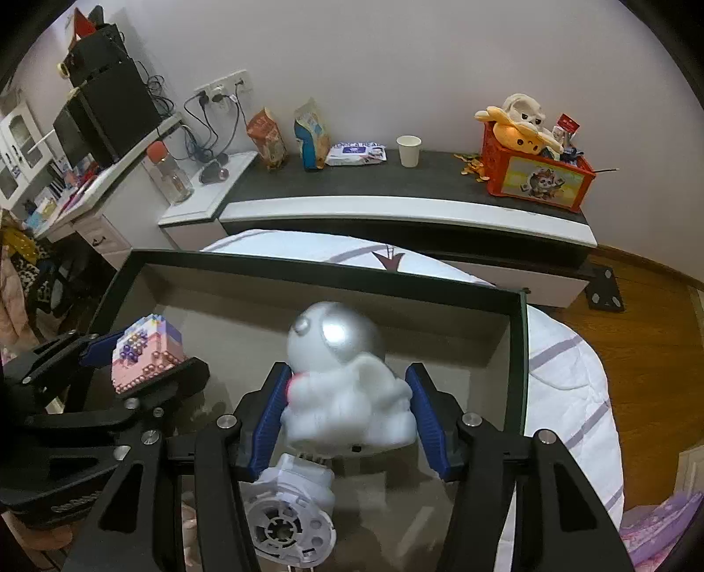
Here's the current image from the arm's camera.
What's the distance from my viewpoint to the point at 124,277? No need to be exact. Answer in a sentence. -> I'd estimate 17 centimeters.
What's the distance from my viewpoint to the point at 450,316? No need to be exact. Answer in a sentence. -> I'd estimate 13 centimeters.
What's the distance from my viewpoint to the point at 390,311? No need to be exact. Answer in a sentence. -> I'd estimate 14 centimeters.
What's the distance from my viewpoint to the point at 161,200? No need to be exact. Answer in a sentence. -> I'd estimate 81 centimeters.
